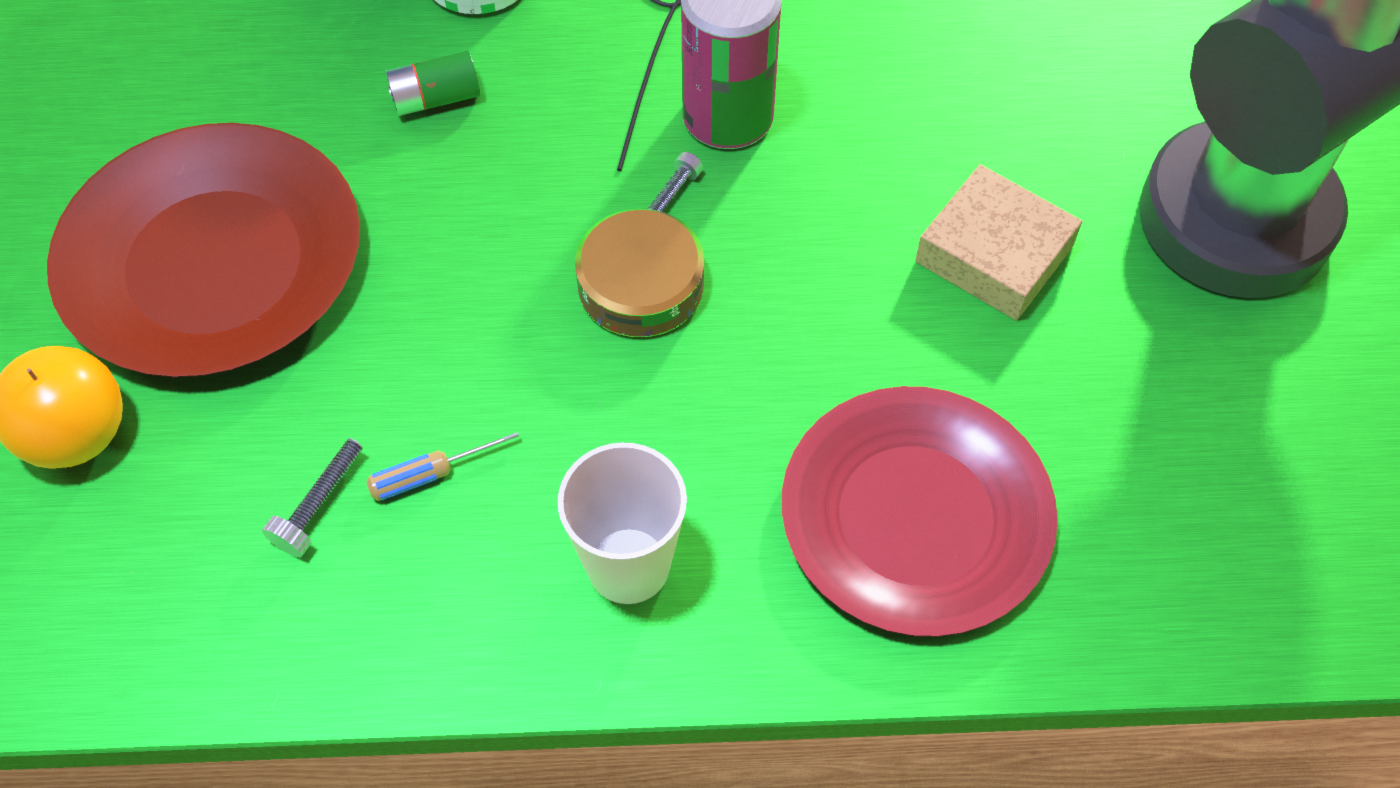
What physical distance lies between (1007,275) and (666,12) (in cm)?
34.7

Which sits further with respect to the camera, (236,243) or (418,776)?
(418,776)

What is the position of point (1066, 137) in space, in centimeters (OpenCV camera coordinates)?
(26.3, -18.4, 108.9)

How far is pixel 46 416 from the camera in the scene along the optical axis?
35.50 inches

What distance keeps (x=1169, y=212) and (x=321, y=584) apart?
1.968ft

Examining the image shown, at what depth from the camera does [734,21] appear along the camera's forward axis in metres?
0.980

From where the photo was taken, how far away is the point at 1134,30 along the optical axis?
1140mm

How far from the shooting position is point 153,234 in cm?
104.0

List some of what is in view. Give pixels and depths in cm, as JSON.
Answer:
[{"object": "bolt", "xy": [682, 173], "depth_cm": 105.6}, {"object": "can", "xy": [640, 272], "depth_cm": 98.8}]

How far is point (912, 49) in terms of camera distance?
1130 millimetres

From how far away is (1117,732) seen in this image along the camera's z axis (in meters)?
1.601

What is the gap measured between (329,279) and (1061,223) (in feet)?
1.605

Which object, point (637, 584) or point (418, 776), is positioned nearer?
point (637, 584)

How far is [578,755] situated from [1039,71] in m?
0.862

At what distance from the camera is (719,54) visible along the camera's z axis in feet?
3.262

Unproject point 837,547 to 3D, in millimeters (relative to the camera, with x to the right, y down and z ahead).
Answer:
(84, 93, 921)

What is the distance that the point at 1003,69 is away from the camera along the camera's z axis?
1120 mm

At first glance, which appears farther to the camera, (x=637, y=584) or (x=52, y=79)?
(x=52, y=79)
